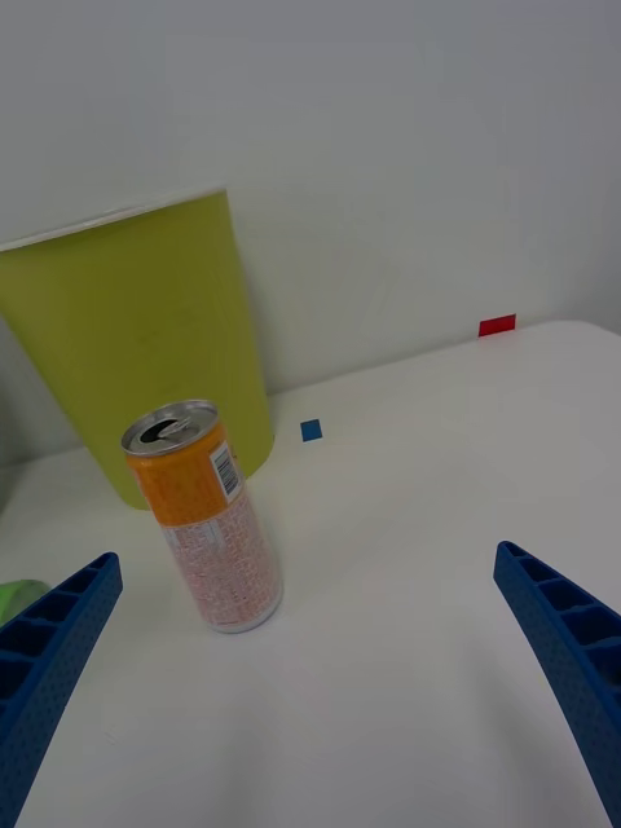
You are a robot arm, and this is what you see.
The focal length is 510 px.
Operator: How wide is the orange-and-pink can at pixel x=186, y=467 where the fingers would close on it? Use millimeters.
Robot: approximately 47 mm
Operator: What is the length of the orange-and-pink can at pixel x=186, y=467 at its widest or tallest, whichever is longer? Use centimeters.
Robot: approximately 13.9 cm
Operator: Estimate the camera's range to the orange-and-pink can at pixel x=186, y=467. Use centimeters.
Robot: approximately 24.5 cm
